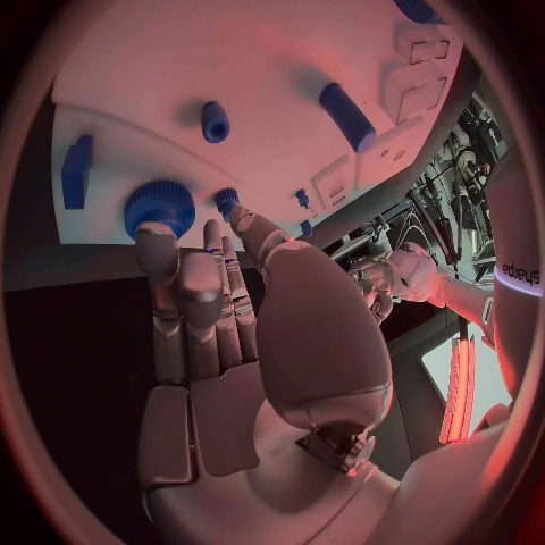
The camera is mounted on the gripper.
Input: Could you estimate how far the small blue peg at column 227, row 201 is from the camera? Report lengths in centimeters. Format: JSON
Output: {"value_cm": 13.1}
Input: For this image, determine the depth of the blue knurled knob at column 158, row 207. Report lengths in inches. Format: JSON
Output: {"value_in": 3.7}
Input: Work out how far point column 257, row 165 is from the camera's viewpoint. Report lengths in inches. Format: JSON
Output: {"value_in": 4.8}
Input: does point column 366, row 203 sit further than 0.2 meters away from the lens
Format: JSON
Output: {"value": true}
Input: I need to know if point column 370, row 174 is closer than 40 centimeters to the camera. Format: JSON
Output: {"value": true}
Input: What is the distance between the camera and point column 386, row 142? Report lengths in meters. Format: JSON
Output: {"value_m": 0.131}
